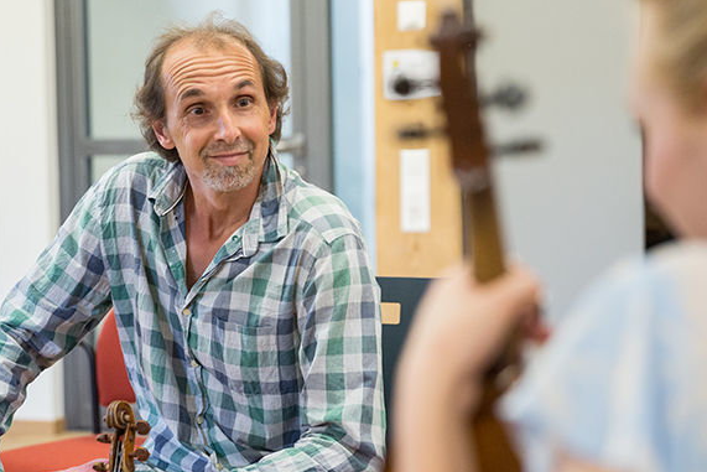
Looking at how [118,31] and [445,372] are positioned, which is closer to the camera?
[445,372]

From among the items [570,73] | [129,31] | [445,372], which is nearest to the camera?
[445,372]

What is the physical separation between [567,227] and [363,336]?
6.63 feet

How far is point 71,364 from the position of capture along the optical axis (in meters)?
4.30

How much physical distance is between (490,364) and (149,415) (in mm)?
1255

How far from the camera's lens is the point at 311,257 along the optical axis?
1742 millimetres

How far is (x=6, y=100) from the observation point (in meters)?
4.29

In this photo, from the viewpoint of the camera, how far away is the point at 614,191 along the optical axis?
3.51 metres

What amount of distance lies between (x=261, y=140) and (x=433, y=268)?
1.88m

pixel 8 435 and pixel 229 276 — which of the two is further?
pixel 8 435

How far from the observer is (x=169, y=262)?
6.11 feet

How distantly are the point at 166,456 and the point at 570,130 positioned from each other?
2142mm

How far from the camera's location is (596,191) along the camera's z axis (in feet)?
11.6

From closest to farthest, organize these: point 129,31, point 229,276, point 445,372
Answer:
point 445,372 < point 229,276 < point 129,31

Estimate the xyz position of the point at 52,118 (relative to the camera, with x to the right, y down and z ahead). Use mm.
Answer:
(-1218, -477, 4268)

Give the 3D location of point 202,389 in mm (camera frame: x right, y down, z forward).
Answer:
(-259, 263, 1808)

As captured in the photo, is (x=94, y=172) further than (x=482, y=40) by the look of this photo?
Yes

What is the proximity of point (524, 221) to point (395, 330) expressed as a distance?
1648 millimetres

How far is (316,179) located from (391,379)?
199 cm

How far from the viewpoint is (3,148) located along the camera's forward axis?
170 inches

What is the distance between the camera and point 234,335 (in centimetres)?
176

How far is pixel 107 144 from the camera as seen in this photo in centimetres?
423

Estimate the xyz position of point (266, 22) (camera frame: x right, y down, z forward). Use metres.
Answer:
(-0.33, -0.82, 4.05)
